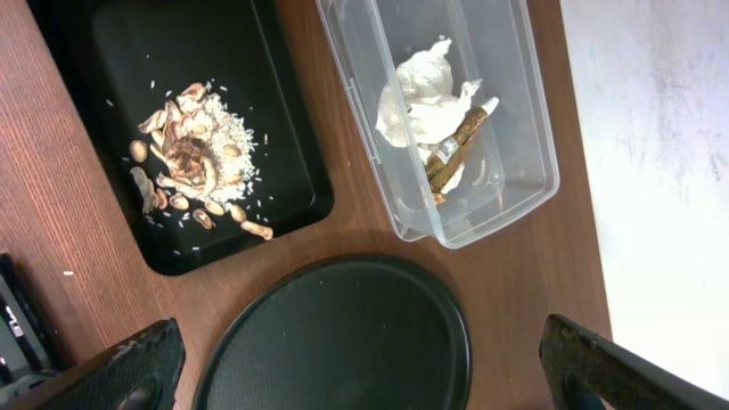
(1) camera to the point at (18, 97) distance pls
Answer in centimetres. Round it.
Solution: 31 cm
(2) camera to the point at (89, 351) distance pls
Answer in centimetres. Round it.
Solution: 35 cm
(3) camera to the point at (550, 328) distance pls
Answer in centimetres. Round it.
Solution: 9 cm
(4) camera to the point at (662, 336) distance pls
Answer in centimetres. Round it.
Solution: 61 cm
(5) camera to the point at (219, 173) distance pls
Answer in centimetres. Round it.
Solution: 37 cm
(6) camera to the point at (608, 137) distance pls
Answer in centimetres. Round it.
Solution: 57 cm
